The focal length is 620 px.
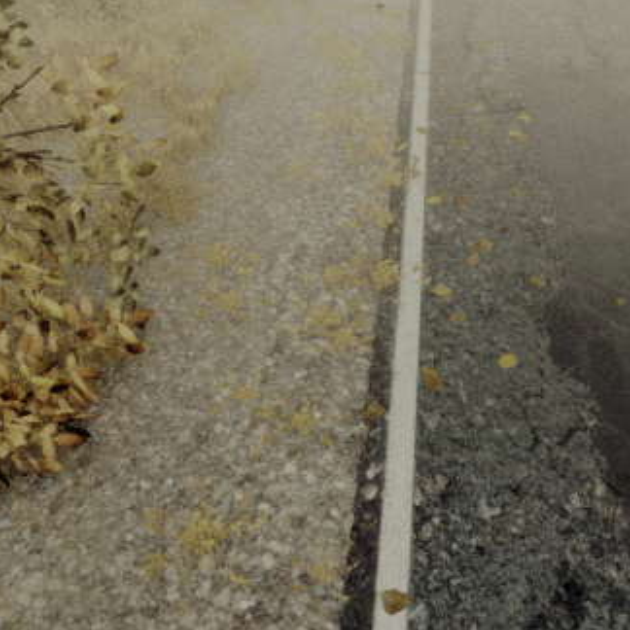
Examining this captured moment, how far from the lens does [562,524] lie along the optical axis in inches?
139

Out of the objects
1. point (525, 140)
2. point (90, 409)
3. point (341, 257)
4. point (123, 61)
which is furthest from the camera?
point (123, 61)

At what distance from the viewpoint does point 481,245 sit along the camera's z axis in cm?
515

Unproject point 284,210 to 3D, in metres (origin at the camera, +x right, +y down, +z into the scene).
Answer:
(-0.26, -0.99, 5.78)

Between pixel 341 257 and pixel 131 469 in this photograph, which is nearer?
pixel 131 469

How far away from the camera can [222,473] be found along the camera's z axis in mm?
4022

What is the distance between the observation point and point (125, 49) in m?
7.50

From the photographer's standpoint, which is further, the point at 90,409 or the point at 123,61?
the point at 123,61

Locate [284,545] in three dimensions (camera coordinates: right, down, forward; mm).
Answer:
(-143, 1261, 3696)

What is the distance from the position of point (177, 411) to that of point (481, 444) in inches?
77.9

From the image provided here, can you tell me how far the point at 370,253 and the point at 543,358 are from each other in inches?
68.4

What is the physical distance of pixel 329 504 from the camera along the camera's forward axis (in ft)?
12.6

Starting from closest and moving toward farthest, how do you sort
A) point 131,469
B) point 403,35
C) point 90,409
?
point 131,469, point 90,409, point 403,35

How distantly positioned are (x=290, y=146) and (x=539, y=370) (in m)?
3.64

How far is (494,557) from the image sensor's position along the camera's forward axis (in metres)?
3.45

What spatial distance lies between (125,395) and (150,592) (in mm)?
1299

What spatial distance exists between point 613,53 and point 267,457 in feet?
24.1

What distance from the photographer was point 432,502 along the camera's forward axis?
3.69 meters

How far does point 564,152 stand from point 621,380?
296cm

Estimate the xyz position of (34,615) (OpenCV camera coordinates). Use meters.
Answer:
(-1.38, 1.48, 3.52)

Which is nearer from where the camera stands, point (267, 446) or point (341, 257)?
point (267, 446)

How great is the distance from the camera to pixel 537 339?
14.6ft

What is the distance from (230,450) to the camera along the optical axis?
413 cm
